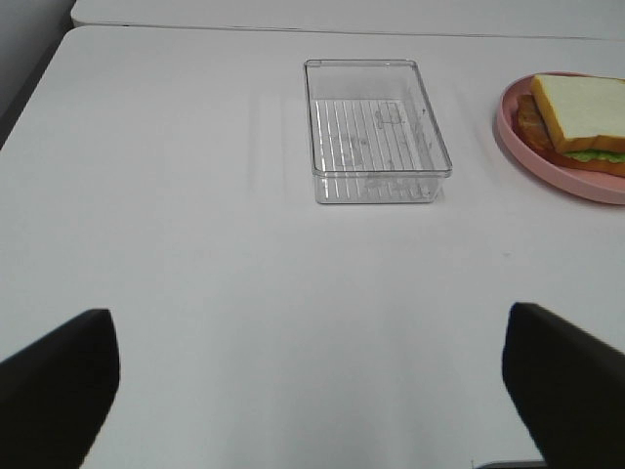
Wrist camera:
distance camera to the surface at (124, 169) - 0.498 meters
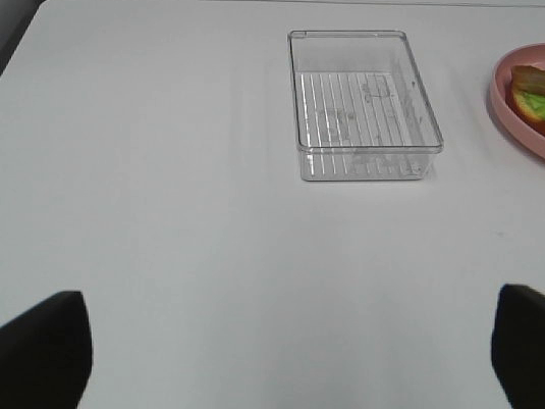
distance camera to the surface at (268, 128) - 0.524 meters
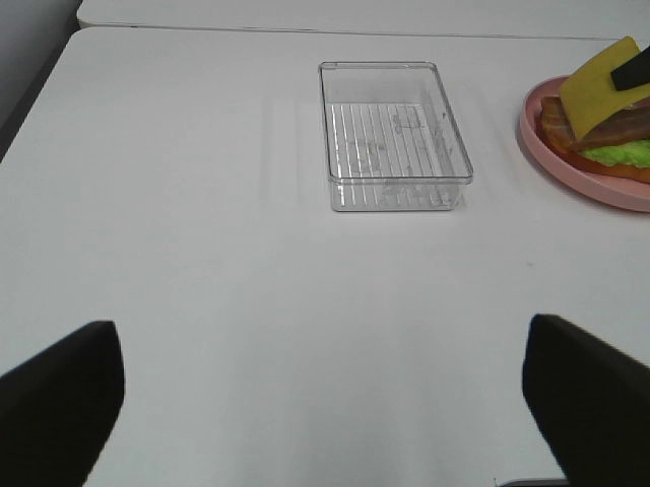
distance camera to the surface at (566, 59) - 0.668 meters
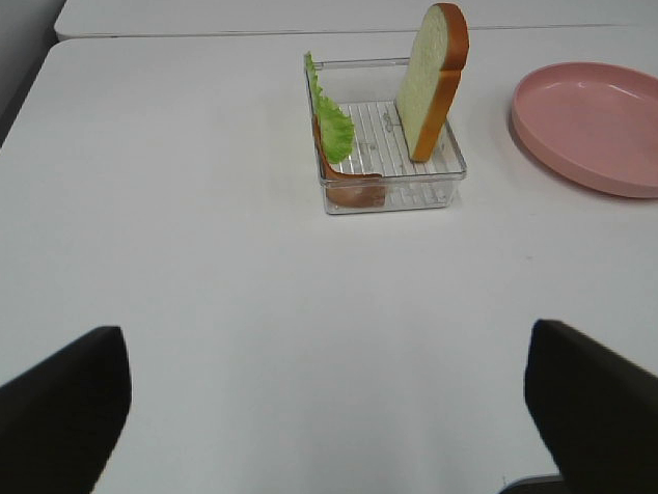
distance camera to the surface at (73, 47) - 0.648 meters
